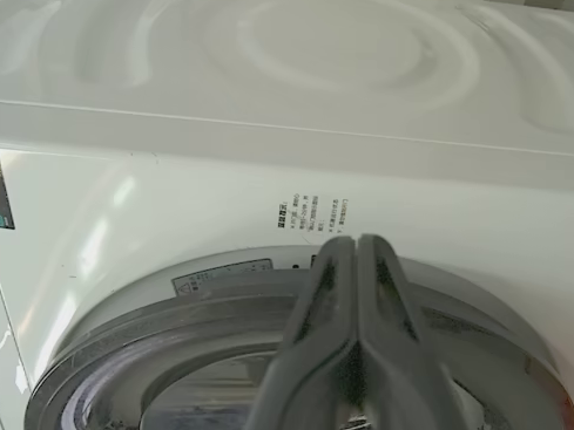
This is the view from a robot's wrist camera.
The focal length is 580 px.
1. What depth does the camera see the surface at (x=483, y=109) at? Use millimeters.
Estimated at 477 mm.
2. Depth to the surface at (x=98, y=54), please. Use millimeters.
Its depth is about 511 mm.
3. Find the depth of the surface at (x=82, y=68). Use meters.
About 0.49 m from the camera.
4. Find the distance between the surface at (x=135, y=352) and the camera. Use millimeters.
Close to 426 mm.
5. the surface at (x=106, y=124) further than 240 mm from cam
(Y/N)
Y.
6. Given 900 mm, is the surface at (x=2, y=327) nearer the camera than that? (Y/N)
Y.
